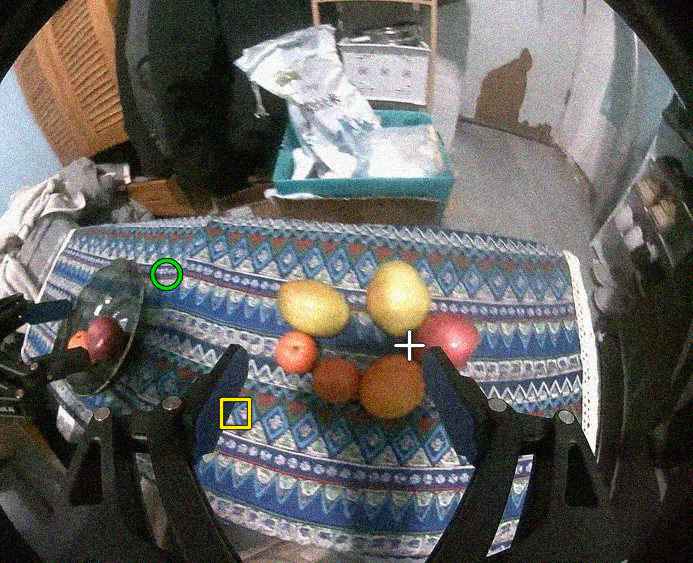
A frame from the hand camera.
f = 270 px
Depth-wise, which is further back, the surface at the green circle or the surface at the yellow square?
The surface at the green circle.
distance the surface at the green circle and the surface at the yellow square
Around 9.9 inches.
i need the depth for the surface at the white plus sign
Around 11.7 inches.
